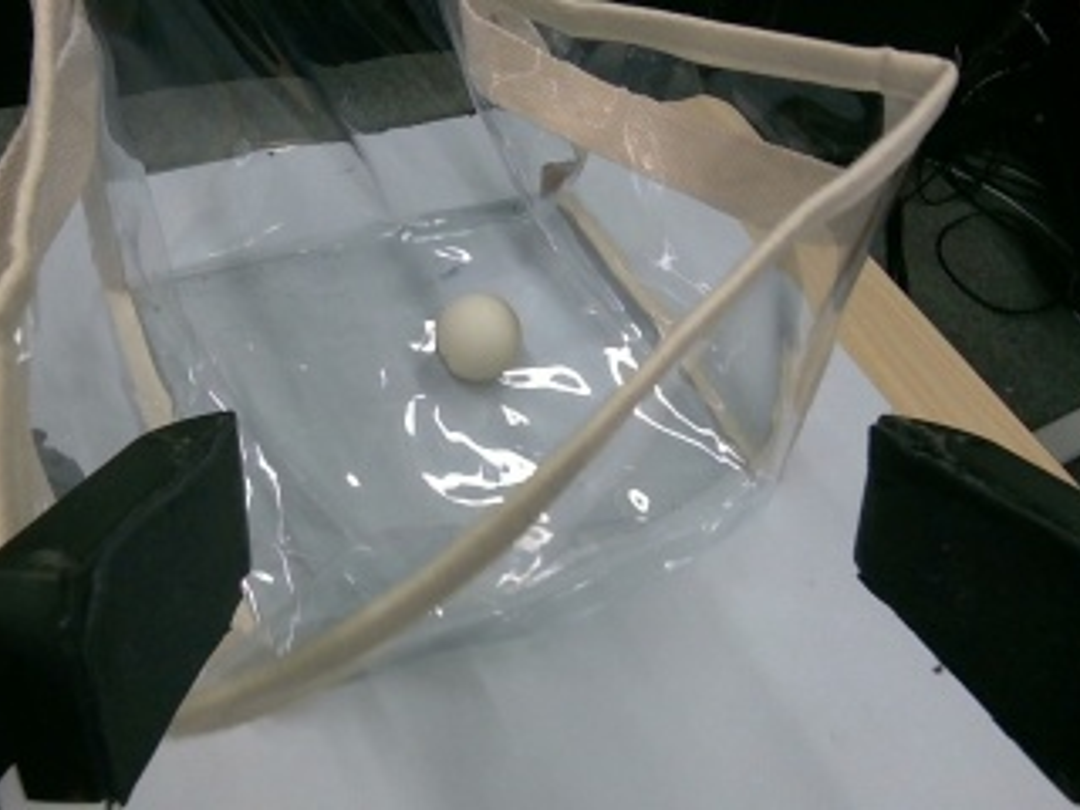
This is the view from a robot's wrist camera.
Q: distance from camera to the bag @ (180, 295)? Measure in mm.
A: Somewhere near 341 mm.
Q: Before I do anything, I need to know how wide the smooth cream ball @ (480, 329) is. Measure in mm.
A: roughly 40 mm
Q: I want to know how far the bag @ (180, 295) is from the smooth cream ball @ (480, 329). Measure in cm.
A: They're about 14.1 cm apart.
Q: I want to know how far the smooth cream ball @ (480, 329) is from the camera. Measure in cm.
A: It's about 33.9 cm away.
